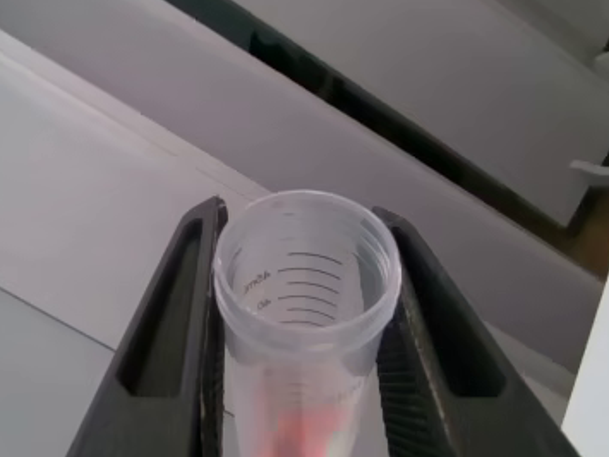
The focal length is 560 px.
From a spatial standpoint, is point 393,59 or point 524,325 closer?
point 524,325

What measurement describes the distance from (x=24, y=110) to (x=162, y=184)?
0.232m

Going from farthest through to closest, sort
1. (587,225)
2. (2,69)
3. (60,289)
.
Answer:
(587,225), (60,289), (2,69)

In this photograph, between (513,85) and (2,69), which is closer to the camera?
(2,69)

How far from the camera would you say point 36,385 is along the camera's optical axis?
0.974m

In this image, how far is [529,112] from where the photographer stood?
1.610m

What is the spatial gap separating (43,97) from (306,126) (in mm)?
463

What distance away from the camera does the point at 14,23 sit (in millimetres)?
981

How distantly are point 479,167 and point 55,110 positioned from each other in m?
1.143

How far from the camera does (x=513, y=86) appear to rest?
5.250ft

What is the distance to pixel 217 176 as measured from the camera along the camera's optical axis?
2.710 feet

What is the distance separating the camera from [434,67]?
1532 millimetres

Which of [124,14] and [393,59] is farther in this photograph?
[393,59]

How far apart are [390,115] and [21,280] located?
1.020 meters

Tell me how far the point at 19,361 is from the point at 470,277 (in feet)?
2.924

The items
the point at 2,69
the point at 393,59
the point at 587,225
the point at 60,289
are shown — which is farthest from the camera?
the point at 587,225

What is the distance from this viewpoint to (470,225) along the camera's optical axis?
1.110m

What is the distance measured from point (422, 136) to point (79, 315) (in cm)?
102.3

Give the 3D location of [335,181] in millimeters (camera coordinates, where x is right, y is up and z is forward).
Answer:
(56, 90, 1080)

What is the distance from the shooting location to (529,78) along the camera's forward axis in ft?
5.297

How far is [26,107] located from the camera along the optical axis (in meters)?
0.788

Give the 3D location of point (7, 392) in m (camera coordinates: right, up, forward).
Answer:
(-0.545, -0.302, 0.953)

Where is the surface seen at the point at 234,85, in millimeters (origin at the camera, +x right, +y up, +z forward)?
(-130, 261, 1011)
